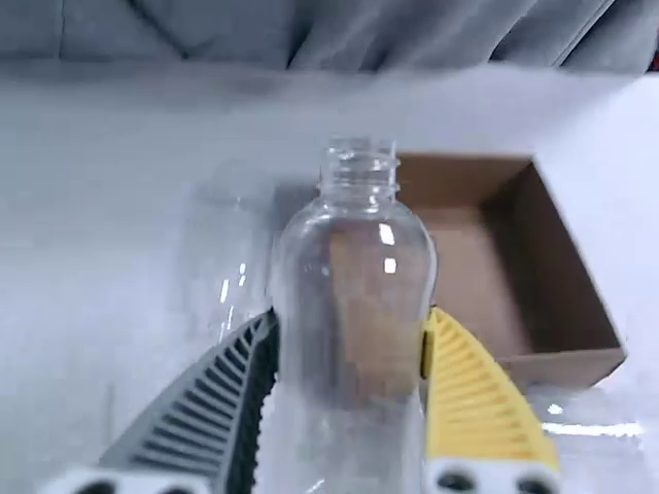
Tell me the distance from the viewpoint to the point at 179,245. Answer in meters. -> 0.311 m.
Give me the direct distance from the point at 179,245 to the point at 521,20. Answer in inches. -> 14.6 in.
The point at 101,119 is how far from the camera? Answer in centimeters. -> 36.9 cm.
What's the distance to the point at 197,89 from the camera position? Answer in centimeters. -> 40.2 cm.
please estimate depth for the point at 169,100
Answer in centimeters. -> 39.1 cm.
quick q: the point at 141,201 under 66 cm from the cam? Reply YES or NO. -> YES.
